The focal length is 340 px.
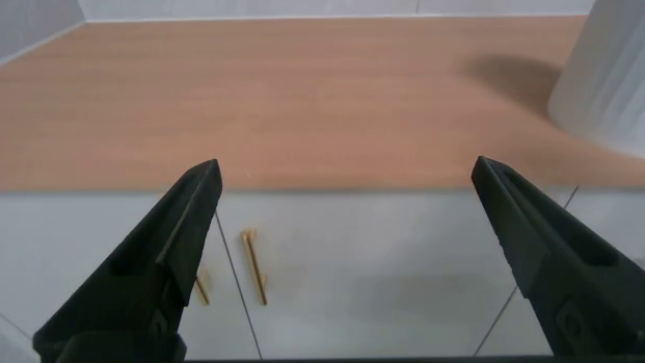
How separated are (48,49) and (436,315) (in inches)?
32.85

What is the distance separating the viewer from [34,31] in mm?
654

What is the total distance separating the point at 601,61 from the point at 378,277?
1.131 ft

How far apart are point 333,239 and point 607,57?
1.106ft

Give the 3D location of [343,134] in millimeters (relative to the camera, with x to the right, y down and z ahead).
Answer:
(24, -53, 386)

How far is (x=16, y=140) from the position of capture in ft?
1.233

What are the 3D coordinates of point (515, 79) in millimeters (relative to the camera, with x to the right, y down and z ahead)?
(296, -156, 510)

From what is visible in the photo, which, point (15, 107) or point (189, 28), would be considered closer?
point (15, 107)

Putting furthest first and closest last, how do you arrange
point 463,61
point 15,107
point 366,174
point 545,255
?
point 463,61 > point 15,107 > point 366,174 > point 545,255

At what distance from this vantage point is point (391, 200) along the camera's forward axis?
35.4cm

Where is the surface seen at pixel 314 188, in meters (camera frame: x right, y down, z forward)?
(-0.007, 0.007, 0.327)

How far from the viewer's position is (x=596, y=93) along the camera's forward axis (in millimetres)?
345

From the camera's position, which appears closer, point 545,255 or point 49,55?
point 545,255

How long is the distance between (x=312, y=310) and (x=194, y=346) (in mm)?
248

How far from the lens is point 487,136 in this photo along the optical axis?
1.259 feet

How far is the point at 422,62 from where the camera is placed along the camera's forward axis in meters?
0.562

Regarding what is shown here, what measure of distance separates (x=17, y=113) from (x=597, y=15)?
67.7 centimetres

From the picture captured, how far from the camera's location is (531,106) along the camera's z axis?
441 mm

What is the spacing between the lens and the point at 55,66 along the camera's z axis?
555 millimetres

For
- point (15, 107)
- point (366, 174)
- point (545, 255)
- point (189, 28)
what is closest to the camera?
point (545, 255)

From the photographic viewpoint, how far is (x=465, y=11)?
78.6 centimetres

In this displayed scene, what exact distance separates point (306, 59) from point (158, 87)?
0.238 metres

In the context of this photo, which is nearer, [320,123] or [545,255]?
[545,255]
